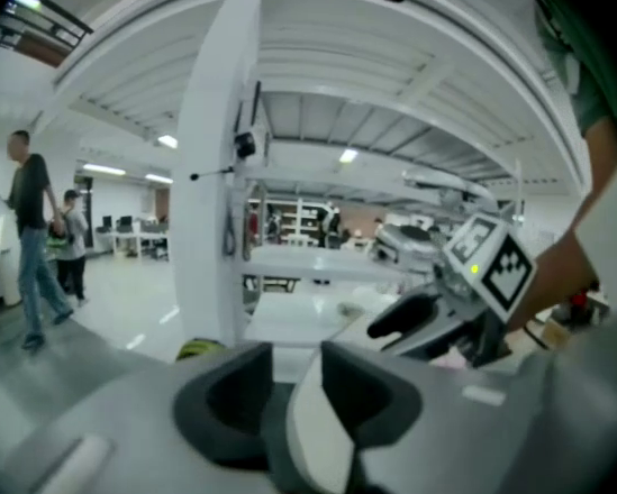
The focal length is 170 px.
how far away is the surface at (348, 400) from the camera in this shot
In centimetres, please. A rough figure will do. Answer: Approximately 7 cm.
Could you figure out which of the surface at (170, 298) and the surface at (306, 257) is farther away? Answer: The surface at (170, 298).
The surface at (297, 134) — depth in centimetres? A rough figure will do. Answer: Approximately 111 cm.
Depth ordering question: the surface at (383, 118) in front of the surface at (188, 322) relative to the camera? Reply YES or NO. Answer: NO.
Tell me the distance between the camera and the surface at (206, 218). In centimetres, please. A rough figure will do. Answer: Approximately 57 cm.
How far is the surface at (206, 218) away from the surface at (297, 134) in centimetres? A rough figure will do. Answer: Approximately 94 cm.
